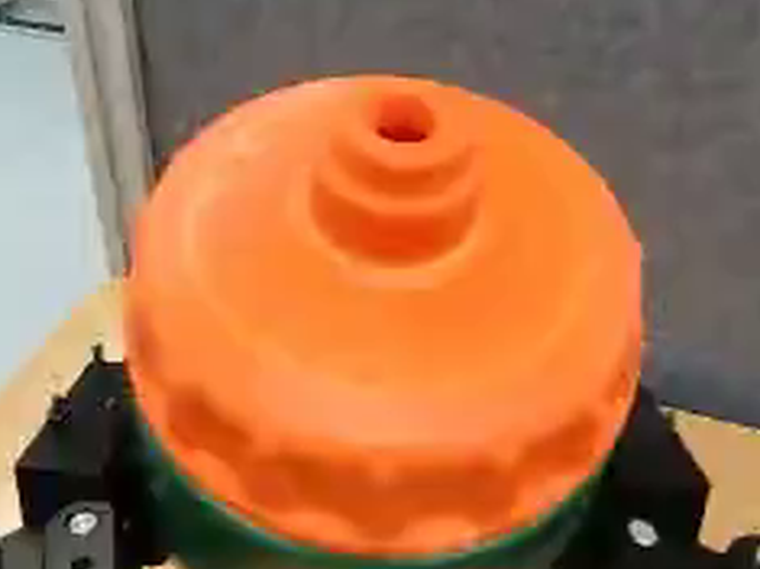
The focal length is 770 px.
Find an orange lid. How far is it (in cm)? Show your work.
Pixel: (383, 279)
Opposite edges: (127, 318), (641, 318)
Span in pixels = 641 − 127 = 514 px
True span ≈ 6.5 cm
Depth = focal length × true span / span in pixels = 770 × 6.5 / 514 = 9.7 cm
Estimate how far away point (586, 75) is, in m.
0.44
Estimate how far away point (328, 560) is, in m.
0.09
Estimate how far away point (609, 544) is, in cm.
12.2
